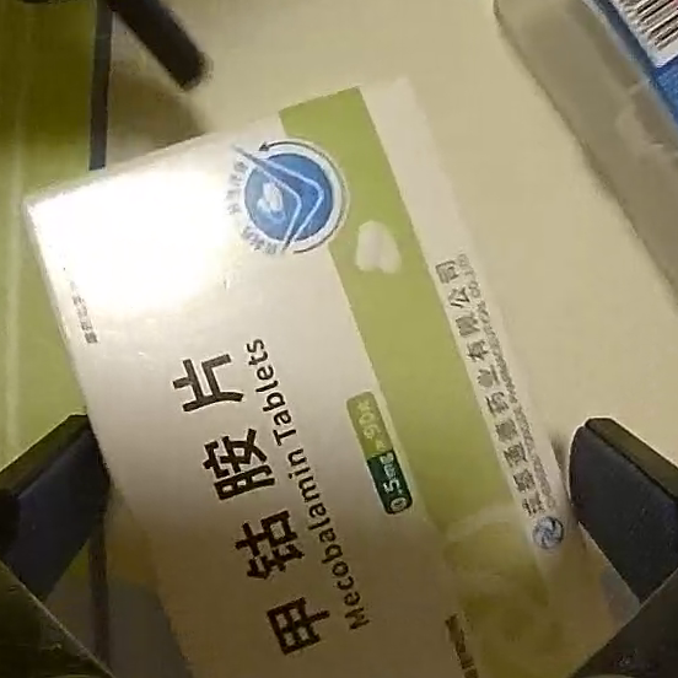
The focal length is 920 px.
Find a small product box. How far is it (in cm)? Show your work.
Position in the image: (297, 370)
Opposite edges: (126, 502), (518, 361)
Size in the image = √((518 - 126)² + (502 - 361)²) = 417 px
True size ≈ 5.7 cm
Depth = focal length · true size / size in the image = 920 · 5.7 / 417 = 12.6 cm
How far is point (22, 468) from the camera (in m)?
0.107
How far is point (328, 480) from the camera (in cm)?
11.8
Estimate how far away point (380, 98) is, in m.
0.131
